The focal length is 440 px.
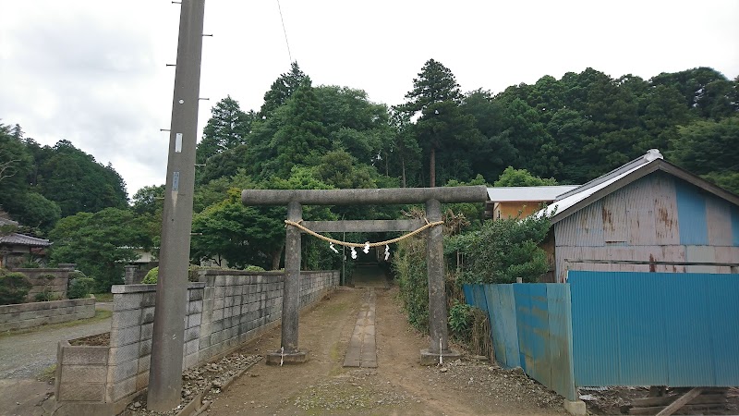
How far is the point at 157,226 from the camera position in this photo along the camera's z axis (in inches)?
1201

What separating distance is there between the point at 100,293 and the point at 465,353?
21617 mm

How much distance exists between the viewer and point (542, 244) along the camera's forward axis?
12.2 metres

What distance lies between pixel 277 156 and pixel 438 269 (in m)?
32.7

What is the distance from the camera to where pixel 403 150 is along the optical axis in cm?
4284

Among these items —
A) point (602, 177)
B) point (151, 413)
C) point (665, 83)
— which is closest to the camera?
point (151, 413)

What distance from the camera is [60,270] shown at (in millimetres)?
14062

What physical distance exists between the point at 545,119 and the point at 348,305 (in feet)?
109

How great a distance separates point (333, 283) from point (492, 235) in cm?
1955

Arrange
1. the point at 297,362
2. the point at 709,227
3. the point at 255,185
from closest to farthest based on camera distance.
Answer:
the point at 297,362, the point at 709,227, the point at 255,185

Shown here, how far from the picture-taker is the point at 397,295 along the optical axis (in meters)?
22.1

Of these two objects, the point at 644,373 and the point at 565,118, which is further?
the point at 565,118

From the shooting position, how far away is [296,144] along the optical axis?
38062 millimetres

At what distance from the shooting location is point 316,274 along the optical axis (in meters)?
20.3

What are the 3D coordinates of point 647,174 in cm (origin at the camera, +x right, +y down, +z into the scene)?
(721, -88, 1146)

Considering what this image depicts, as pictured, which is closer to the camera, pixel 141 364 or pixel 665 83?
pixel 141 364

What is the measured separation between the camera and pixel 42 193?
4372cm

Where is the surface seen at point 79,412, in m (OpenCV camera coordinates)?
(-3.11, 2.19, 4.73)

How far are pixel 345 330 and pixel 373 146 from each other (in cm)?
3155

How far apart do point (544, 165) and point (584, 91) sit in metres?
8.88

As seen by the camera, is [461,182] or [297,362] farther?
[461,182]

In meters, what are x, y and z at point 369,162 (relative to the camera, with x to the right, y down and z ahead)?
(-0.05, -4.48, 43.22)

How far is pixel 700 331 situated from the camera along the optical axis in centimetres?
536
